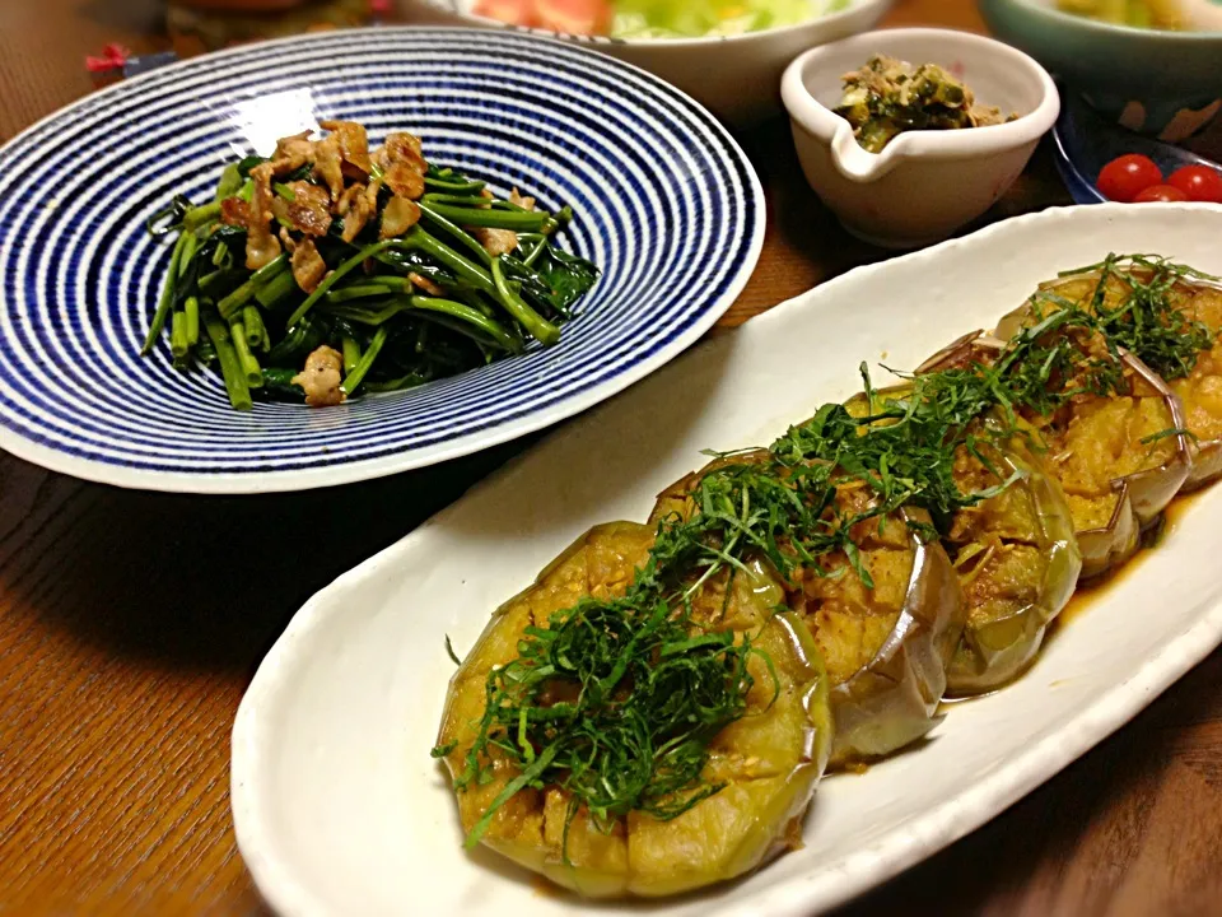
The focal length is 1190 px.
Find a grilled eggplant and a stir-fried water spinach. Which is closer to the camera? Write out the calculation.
Grilled eggplant: at (737, 755), depth ≈ 25.1 cm
Stir-fried water spinach: at (357, 274), depth ≈ 35.6 cm
Depths: 25.1 < 35.6
Answer: grilled eggplant
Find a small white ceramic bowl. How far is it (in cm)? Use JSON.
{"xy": [917, 161], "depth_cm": 38.3}
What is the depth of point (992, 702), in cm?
28.5
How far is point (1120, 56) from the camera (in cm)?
44.8
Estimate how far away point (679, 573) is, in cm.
27.0
